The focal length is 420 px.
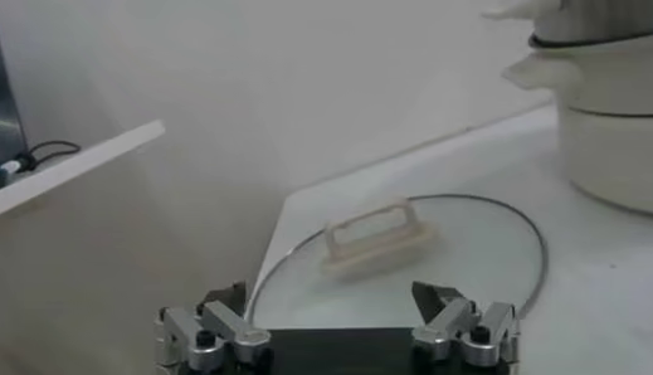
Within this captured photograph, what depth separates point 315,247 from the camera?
1.690 ft

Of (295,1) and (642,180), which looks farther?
(295,1)

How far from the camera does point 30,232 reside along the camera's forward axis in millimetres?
812

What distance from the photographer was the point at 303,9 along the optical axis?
645mm

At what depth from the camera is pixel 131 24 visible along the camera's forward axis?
66.3 cm

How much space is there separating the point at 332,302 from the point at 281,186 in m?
0.38

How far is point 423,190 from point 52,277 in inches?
31.23

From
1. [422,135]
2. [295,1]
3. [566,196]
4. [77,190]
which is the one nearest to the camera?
[566,196]

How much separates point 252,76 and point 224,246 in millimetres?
329

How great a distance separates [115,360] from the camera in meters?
0.92

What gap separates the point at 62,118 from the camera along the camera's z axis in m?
0.72

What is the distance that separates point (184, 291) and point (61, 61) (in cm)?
48.7

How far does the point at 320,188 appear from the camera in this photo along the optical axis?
71.9 centimetres

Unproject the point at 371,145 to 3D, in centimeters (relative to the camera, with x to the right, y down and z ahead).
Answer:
(7.6, -7.2, 71.8)

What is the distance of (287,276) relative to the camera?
0.47 meters

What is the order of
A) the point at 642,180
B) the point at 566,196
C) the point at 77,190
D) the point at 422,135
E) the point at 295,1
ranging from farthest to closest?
the point at 77,190, the point at 422,135, the point at 295,1, the point at 566,196, the point at 642,180

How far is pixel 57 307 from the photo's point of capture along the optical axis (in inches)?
34.46

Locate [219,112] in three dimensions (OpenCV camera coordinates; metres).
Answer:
(-0.185, -0.128, 0.708)

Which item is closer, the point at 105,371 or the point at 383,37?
the point at 383,37

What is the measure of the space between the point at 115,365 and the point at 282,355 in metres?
0.97

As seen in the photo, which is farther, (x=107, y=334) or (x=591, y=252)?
(x=107, y=334)

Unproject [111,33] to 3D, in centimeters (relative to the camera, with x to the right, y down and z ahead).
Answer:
(-35.6, -25.5, 66.9)

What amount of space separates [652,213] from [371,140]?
0.42 m
